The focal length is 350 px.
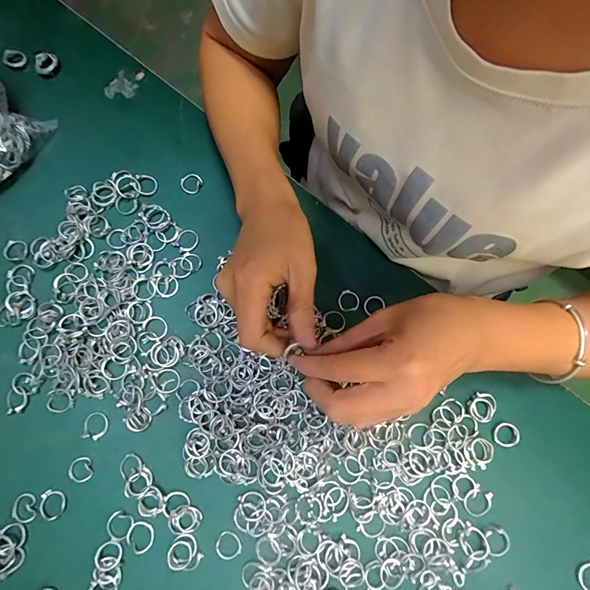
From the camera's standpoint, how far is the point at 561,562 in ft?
0.938

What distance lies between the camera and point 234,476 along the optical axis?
0.296 meters

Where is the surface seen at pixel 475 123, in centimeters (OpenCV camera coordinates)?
(10.4, -9.9, 20.0)

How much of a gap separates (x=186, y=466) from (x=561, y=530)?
319 millimetres

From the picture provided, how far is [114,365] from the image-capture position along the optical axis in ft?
1.035

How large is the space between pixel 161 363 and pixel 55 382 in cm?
9.8

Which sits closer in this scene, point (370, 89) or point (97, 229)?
point (370, 89)

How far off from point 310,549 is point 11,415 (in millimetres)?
288

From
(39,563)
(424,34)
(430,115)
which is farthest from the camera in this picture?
(39,563)

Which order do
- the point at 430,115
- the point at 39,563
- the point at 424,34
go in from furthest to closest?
1. the point at 39,563
2. the point at 430,115
3. the point at 424,34

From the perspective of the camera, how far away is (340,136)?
0.249m

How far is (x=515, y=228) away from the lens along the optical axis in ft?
0.704

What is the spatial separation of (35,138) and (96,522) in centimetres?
37.1

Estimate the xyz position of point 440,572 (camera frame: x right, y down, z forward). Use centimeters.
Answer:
(11.8, 22.6, 28.4)

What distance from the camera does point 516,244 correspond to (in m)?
0.227

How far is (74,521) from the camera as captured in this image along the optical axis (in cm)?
29.5

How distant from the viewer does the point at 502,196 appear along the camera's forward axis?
203mm

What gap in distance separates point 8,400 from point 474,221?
0.409m

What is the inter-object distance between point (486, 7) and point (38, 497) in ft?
1.503

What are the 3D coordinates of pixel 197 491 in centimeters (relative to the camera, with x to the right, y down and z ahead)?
(-8.4, 16.9, 29.9)

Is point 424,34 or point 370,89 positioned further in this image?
point 370,89

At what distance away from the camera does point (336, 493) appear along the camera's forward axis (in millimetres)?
297

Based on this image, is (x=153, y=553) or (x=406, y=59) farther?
(x=153, y=553)
